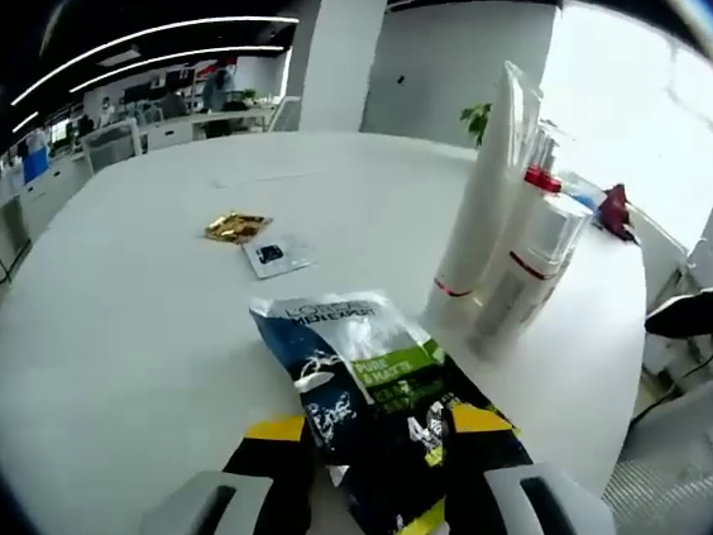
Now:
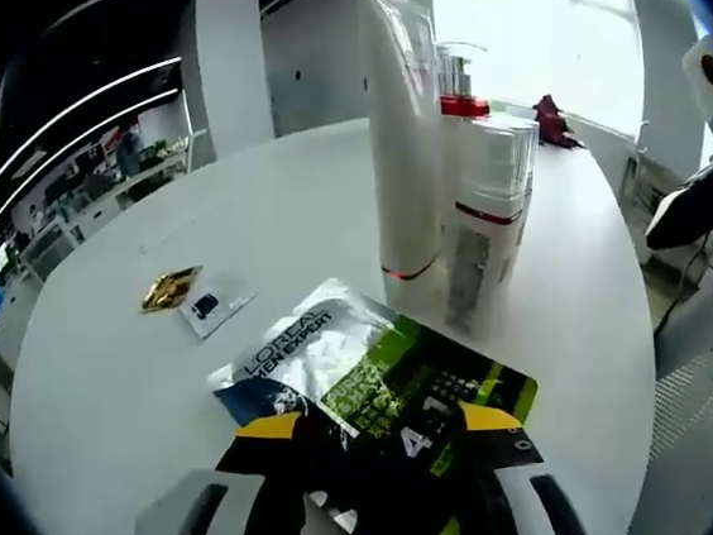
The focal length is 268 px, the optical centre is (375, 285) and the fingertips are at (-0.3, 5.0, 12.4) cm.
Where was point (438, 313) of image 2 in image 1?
[464, 331]
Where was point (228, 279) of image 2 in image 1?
[298, 240]
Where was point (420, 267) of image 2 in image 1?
[465, 290]
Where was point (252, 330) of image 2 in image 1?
[306, 289]
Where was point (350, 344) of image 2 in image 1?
[384, 339]
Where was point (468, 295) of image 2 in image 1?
[493, 324]
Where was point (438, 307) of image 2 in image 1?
[466, 327]
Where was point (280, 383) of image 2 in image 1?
[316, 335]
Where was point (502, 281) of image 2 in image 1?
[523, 322]
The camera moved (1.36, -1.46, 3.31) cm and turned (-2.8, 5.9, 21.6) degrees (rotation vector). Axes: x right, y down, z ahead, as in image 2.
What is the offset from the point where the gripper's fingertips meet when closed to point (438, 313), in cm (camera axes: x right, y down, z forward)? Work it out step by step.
Same point in image 1: (464, 331)
Lens distortion: small
With the camera's turn undone = (464, 331) rotated by (2.8, -5.9, -21.6) degrees = (442, 287)
Disparity in y = 287 - 313 = -26 px
Pixels from centre = 287 - 285 = 2 px
Depth = (focal length * move down - pixels from centre * move ahead) / disparity = (268 * (-1.46) - 2 * 3.31) / (-26) = (-391.28 - 6.62) / (-26) = -397.9 / (-26) = 15.3 cm
Right of the camera = (x - centre x) * depth / focal length = (438 - 375) * 15.3 / 268 = 3.6 cm
Down from the camera = (y - centre y) * depth / focal length = (313 - 285) * 15.3 / 268 = 1.6 cm
From the fingertips = (right, down, depth) - fingertips = (3.6, 1.6, 15.3) - (-0.3, 5.0, 12.4) = (3.9, -3.4, 2.9) cm
Between the fingers? no
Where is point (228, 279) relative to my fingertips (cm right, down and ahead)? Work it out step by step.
Same point in image 1: (298, 240)
Lens distortion: too large to triangulate
Estimated depth ~ 21.8 cm
Right of the camera ~ -13.5 cm
Down from the camera ~ -0.6 cm
From the fingertips = (right, down, depth) - fingertips = (-13.5, -0.6, 21.8) - (-0.3, 5.0, 12.4) = (-13.2, -5.6, 9.4) cm
Between the fingers? no
